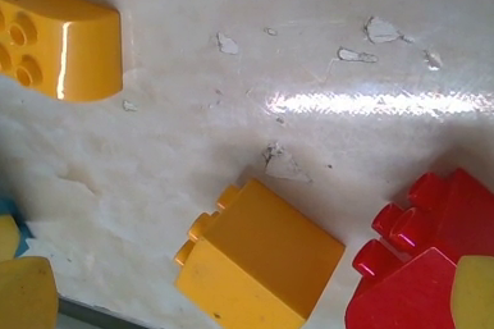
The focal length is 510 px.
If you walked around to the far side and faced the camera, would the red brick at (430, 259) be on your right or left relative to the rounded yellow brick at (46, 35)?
left

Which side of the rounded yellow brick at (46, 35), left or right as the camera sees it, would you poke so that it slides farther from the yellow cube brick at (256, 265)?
right

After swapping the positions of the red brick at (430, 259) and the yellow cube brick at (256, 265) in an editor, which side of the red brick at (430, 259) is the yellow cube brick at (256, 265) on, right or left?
right

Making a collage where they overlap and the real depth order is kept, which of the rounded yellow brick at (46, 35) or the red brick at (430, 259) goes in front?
the red brick

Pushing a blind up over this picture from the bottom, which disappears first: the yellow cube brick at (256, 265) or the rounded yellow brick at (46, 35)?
the yellow cube brick

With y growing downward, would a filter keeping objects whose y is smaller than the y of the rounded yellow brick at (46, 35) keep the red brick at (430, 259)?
no

